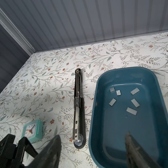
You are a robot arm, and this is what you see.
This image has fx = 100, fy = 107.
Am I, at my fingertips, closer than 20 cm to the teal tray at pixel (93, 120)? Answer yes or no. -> Yes
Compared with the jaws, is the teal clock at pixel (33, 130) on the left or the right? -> left
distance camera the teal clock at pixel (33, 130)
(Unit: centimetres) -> 32.8
